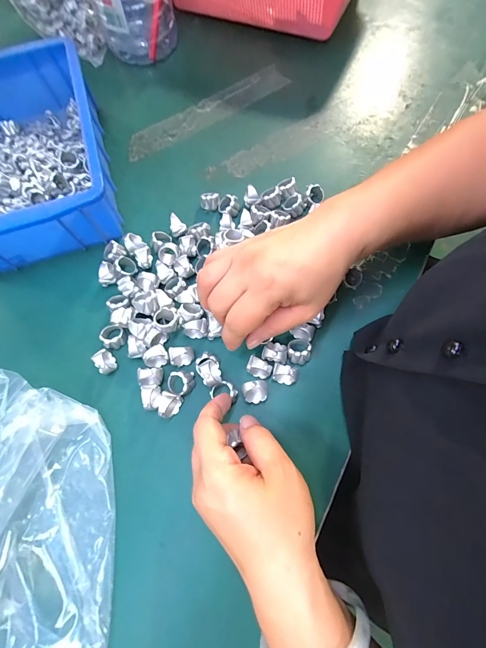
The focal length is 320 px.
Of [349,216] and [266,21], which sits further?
[266,21]

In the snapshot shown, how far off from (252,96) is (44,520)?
0.50 m

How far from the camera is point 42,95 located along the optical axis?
15.19 inches

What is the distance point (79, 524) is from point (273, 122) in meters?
0.46

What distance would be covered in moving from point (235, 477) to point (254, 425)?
4.7 cm

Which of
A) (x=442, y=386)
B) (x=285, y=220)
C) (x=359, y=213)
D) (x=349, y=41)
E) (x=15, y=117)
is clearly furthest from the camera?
(x=349, y=41)

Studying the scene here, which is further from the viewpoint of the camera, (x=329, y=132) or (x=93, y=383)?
(x=329, y=132)

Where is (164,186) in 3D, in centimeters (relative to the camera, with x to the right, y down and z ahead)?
(-9.0, -15.9, 36.5)

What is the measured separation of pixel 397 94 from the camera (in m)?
0.40

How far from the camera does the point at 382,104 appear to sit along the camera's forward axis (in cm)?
39.0

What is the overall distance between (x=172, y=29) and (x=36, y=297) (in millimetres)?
403

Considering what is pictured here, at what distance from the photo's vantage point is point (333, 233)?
225 millimetres

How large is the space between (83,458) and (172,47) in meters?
0.52

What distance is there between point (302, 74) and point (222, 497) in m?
0.49

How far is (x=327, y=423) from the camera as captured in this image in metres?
0.27

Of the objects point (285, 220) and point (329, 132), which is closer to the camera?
point (285, 220)

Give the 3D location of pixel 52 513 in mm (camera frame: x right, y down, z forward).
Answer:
(-151, 151, 252)

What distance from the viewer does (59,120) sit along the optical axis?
0.39m

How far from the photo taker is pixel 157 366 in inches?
11.39

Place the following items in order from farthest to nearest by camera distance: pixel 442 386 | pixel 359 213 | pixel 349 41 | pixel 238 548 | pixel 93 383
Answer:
1. pixel 349 41
2. pixel 93 383
3. pixel 359 213
4. pixel 238 548
5. pixel 442 386

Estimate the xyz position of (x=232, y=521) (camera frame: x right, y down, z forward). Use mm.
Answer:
(-6, 118, 188)

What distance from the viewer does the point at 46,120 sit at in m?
0.39

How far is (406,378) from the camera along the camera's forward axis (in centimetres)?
18.7
